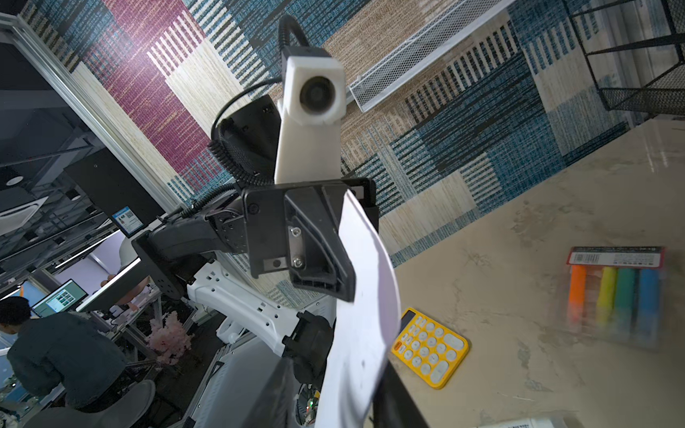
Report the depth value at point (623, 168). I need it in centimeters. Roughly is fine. ~51cm
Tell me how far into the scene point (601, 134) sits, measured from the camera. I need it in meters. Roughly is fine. ~0.64m
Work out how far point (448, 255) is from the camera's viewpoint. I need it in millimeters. ~606mm
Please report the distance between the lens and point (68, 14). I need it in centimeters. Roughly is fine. ~57cm
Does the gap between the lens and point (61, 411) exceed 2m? no
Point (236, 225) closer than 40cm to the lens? yes
